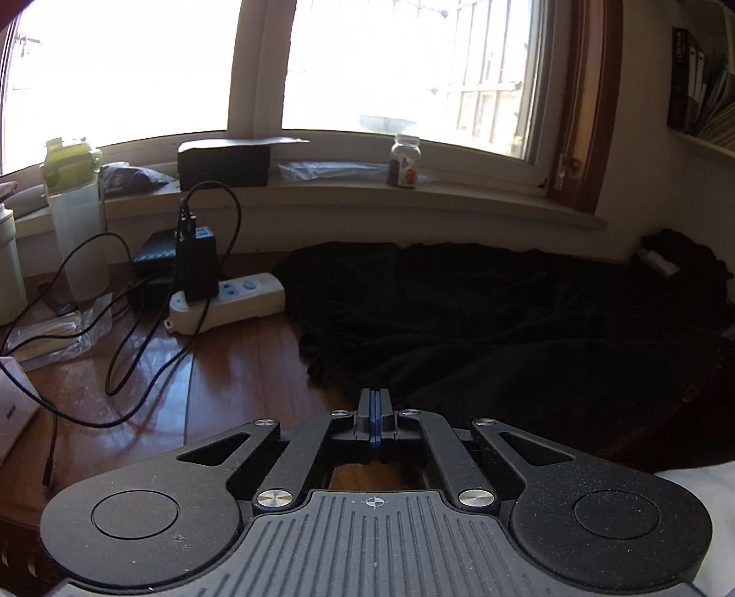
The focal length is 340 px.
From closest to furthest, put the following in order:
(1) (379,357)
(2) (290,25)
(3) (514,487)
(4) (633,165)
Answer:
(3) (514,487), (1) (379,357), (2) (290,25), (4) (633,165)

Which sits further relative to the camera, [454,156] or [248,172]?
[454,156]

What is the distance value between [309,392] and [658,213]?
1170 millimetres

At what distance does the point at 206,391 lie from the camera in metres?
0.26

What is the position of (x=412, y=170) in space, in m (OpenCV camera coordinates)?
(0.054, -0.219, 0.495)

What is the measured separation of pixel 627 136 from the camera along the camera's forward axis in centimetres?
61.3

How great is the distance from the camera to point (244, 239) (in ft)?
1.59

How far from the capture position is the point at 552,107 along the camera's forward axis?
62.6cm

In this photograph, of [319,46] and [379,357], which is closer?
[379,357]

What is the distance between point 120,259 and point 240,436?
0.49m

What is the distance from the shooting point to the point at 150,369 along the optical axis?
259mm

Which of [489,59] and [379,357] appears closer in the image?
[379,357]

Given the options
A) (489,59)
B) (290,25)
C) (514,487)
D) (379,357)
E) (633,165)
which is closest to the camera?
(514,487)

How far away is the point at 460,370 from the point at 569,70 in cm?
79.3

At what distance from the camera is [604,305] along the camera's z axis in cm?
46.6

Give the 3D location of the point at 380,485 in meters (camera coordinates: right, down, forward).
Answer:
(0.002, 0.117, 0.213)

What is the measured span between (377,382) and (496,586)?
235 mm

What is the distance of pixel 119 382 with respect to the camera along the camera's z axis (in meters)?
0.23

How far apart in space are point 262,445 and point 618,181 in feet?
3.15

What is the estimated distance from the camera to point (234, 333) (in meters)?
0.33

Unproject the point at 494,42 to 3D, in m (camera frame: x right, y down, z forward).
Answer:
(0.258, -0.594, 0.546)

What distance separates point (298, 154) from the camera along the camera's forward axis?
537mm

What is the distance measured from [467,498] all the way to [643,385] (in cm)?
38.2
